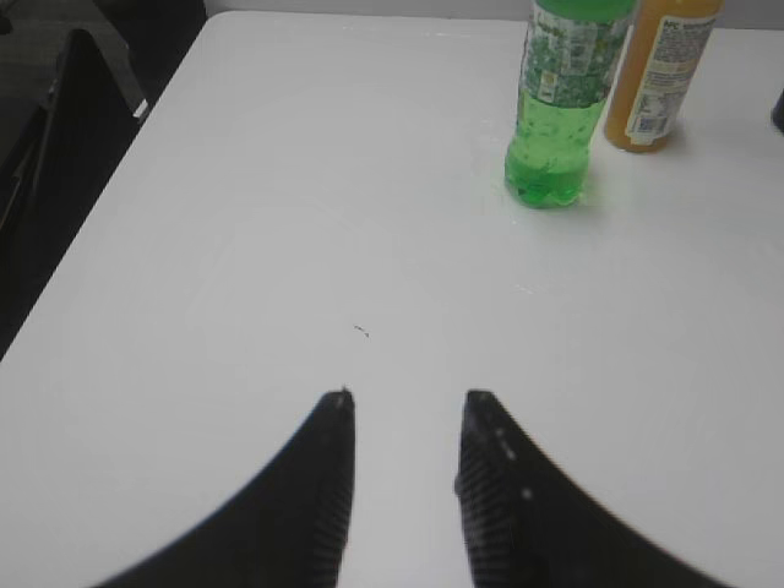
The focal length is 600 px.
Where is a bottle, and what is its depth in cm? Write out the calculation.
Pixel: (576, 39)
Endpoints: (520, 91), (603, 107)
Span in pixels = sqrt((603 - 520)^2 + (107 - 91)^2) = 85 px
Physical span ≈ 5.4 cm
Depth = focal length * physical span / span in pixels = 600 * 5.4 / 85 = 38.1 cm
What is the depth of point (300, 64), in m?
0.602
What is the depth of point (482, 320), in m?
0.404
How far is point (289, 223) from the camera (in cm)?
46.6
